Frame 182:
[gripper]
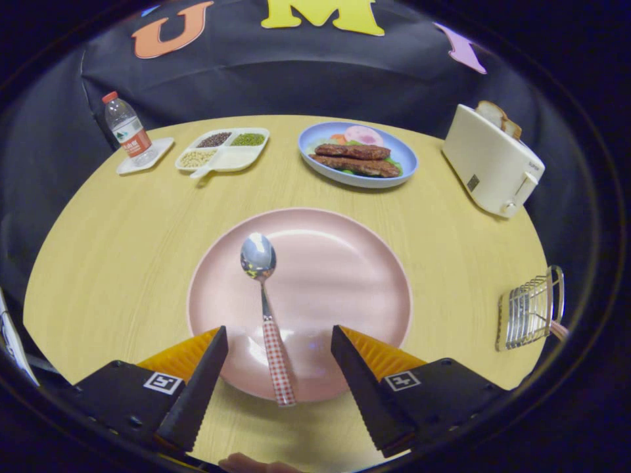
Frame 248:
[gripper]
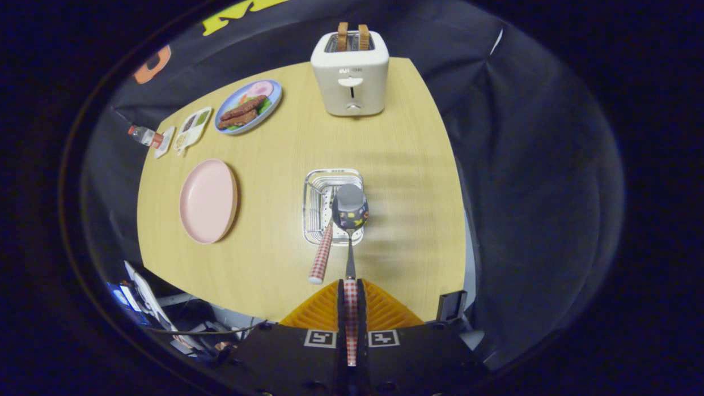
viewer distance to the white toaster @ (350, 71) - 21.5cm.
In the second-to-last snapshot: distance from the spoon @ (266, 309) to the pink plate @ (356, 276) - 9.6cm.
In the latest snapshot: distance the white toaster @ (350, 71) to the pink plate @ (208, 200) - 42.3cm.
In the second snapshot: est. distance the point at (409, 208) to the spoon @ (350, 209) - 19.0cm.
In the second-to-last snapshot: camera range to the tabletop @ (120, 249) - 19.8cm.
